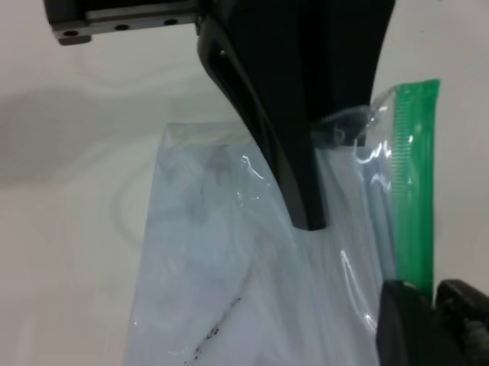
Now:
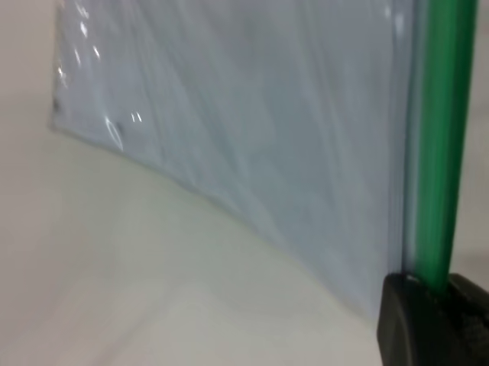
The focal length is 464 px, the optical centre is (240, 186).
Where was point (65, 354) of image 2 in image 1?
out of view
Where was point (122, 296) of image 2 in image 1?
out of view
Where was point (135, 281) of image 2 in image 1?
out of view
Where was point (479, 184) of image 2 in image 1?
out of view
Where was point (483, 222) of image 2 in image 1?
out of view
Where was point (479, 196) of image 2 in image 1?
out of view
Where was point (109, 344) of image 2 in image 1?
out of view
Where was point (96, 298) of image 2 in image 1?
out of view
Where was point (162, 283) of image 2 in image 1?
out of view
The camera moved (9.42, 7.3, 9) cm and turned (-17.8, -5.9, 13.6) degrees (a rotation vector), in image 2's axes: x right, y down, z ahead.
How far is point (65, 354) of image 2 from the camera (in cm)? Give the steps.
Same point in image 1: out of view, so can't triangulate
Depth by eye ~ 22.8 cm
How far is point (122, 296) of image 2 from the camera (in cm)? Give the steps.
Same point in image 1: out of view, so can't triangulate
Depth by eye ~ 21.7 cm
